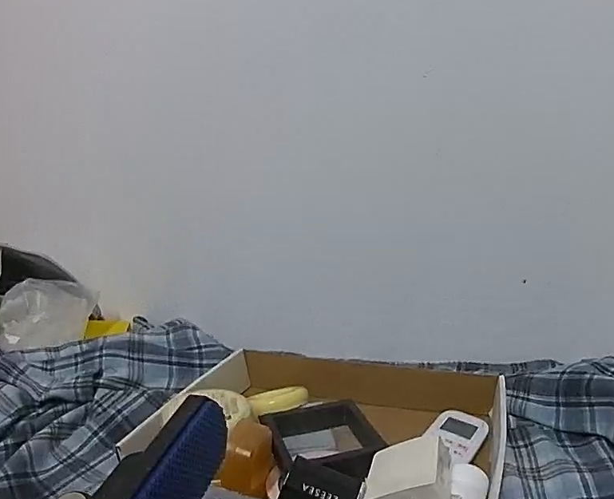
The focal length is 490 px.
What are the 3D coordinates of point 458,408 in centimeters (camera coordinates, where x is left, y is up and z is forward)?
(-12.1, -13.2, 37.7)

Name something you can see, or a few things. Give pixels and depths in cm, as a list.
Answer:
- white plug (410, 477): 23.9 cm
- small black box (322, 493): 24.5 cm
- white remote (462, 433): 32.8 cm

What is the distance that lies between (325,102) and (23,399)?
0.411m

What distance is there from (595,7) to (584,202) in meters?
0.195

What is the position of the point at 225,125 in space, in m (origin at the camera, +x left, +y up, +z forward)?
(0.092, 0.132, 0.517)

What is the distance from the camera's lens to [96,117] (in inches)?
22.59

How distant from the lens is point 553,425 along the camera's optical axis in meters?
0.336

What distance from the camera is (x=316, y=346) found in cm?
53.1

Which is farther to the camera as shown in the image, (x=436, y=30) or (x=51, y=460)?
(x=436, y=30)

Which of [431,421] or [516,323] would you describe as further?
[516,323]

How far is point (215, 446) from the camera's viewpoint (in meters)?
0.104

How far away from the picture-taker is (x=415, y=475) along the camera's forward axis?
0.239m

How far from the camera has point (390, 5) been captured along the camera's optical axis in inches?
17.04

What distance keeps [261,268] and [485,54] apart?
0.318m

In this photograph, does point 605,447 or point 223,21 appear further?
point 223,21

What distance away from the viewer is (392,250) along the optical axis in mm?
483

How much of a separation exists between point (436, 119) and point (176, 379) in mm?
356

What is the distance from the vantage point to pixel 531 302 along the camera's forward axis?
445 mm
